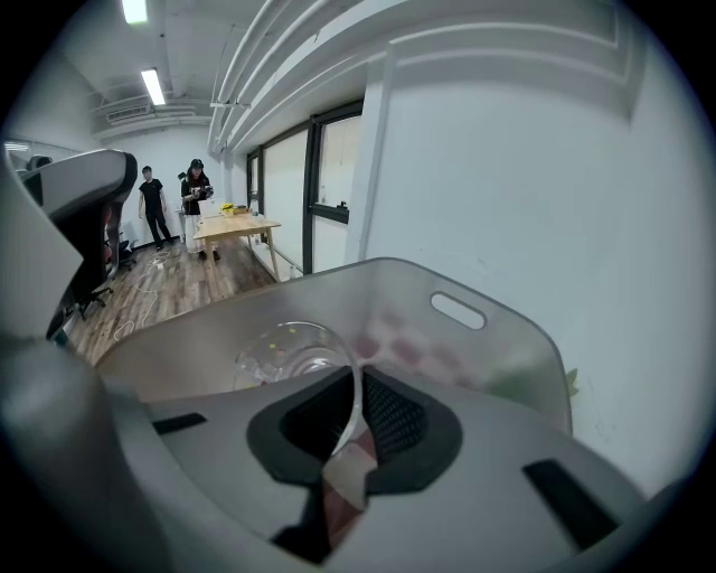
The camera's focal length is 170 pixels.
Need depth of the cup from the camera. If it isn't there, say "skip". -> Close to 13.1 cm.
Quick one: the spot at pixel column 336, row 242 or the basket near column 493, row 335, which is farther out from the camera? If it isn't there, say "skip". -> The spot at pixel column 336, row 242, I'd say.
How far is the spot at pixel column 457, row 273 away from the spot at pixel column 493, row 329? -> Somewhere around 43.8 cm.
